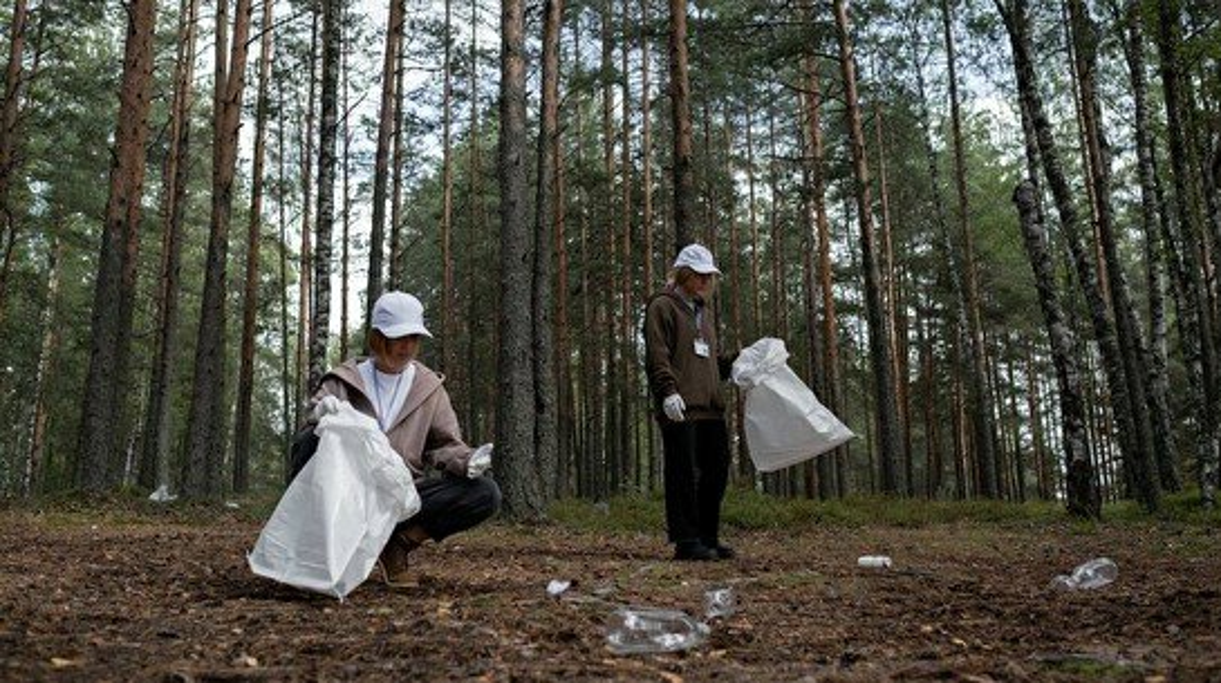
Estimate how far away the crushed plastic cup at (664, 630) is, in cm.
316.4
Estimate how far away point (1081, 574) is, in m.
4.73
